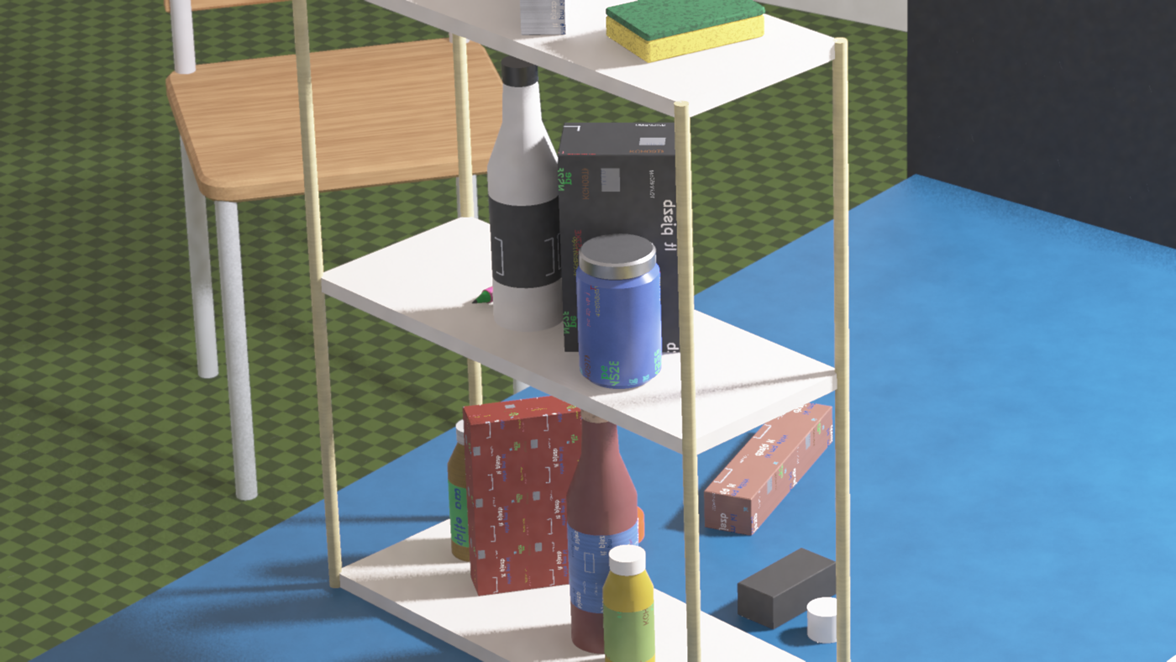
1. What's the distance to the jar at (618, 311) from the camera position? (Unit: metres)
3.50 meters
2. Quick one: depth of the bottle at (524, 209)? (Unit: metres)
3.59 meters
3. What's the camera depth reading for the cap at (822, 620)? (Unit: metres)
3.75 meters
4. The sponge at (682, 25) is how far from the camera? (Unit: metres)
3.40 meters
